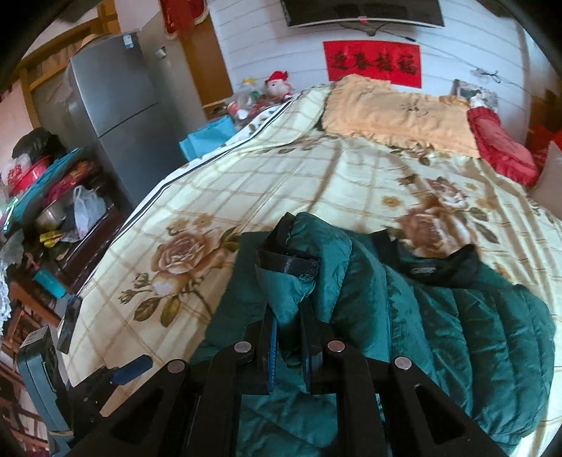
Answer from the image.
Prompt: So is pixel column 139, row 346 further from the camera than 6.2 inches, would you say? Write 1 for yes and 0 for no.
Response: 1

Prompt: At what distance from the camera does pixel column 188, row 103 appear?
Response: 50.7 inches.

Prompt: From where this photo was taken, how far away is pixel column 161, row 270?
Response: 14.8 inches.

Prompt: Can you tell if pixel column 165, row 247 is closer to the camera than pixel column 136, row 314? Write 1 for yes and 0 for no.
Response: 0

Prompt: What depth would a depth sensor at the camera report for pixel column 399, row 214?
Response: 13.6 inches.

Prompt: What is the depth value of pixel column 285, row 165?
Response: 21.6 inches.

